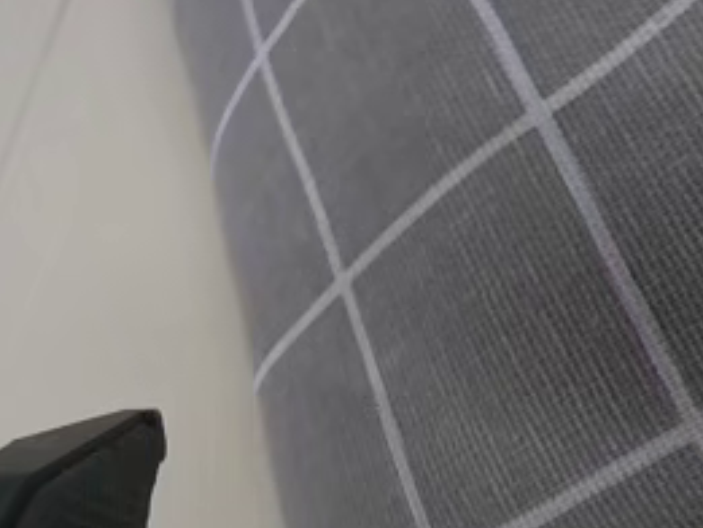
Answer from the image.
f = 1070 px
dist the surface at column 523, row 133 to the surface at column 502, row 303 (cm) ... 1.8
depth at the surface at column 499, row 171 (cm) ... 11.7
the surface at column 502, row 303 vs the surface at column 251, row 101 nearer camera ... surface at column 502, row 303
